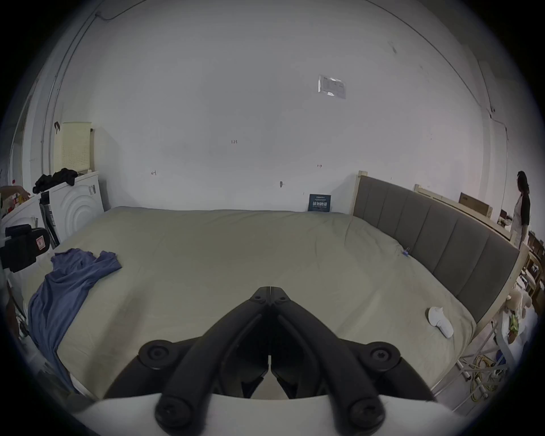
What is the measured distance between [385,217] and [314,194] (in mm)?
554

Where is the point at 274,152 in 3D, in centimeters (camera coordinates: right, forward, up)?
(1.6, 104.6, 45.5)

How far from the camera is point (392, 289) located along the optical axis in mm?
418

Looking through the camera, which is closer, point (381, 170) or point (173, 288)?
point (173, 288)

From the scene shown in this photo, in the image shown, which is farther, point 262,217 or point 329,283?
point 262,217

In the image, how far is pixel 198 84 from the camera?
2.611ft

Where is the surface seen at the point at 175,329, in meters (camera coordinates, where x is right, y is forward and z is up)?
(-0.233, 0.281, -0.267)

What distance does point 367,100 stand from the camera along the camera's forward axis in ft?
3.041

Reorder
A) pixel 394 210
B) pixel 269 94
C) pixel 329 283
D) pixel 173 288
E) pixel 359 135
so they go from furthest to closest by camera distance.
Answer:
pixel 359 135 → pixel 269 94 → pixel 394 210 → pixel 329 283 → pixel 173 288

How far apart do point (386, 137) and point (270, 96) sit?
1.017m

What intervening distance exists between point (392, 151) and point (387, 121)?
0.896 ft

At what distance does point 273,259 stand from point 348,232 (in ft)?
1.592

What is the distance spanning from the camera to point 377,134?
104.0 centimetres

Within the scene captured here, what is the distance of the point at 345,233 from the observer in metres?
0.811

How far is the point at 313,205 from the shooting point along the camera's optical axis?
121.3cm

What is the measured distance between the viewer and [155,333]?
25.2 cm

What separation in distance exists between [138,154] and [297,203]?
4.389 ft

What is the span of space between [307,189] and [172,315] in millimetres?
1101

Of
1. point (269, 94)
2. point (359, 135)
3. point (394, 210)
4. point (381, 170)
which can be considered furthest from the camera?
point (381, 170)

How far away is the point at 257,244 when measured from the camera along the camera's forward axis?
684 mm

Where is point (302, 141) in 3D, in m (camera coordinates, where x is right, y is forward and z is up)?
(0.207, 1.034, 0.540)

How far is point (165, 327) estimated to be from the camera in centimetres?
27.7

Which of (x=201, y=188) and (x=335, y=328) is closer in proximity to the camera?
(x=335, y=328)
